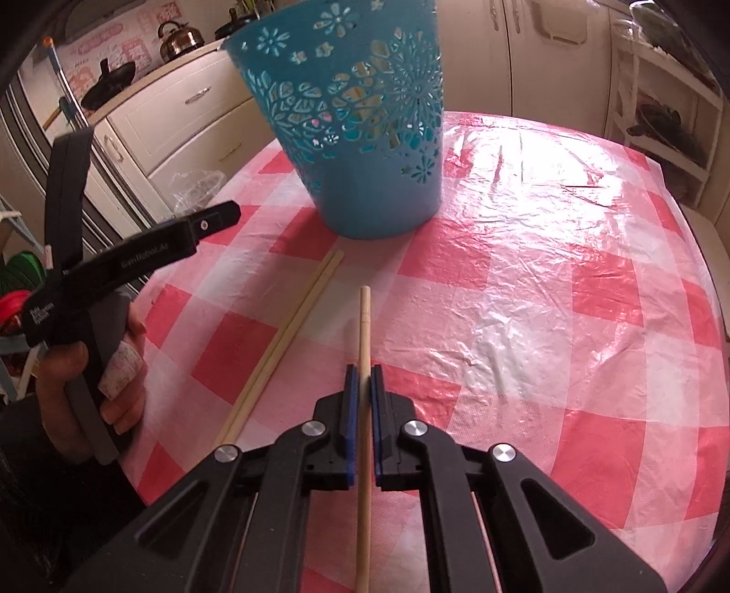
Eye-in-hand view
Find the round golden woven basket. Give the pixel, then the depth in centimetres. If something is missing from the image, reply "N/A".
N/A
So how far away from us is the point at (145, 252) in this picture?
10.8 centimeters
Can the camera see the single wooden chopstick right now? True or false?
true
Camera-to-teal perforated basket range? If something is missing from the image, reply "N/A".
11.8 centimeters
Compared to the point at (559, 272), how much farther from the lens is the point at (586, 161)?
4.8 centimeters
